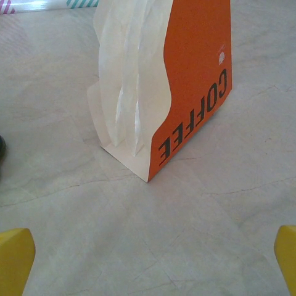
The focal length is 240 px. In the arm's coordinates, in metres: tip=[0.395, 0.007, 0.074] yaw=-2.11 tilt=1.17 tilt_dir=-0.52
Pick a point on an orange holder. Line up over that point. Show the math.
Orange holder: pixel (199, 68)
Where the gripper would land: (157, 279)
Error right in the image ≈ 0.034 m
Error up in the image ≈ 0.117 m
Image right, in the arm's axes = (cos(yaw), sin(yaw)) = (cos(-2.11), sin(-2.11)) = (-0.513, -0.858)
Image up, in the arm's axes = (-sin(yaw), cos(yaw)) = (0.858, -0.513)
Move = error right * image right + error up * image up = 0.034 * (-0.513, -0.858) + 0.117 * (0.858, -0.513) = (0.083, -0.089) m
Target = tip + move = (0.395, 0.007) + (0.083, -0.089) = (0.478, -0.082) m
Distance to move = sqrt(0.083^2 + (-0.089)^2) = 0.122 m
Lined up before the move (within 0.02 m)? 0.122 >= 0.02, so no
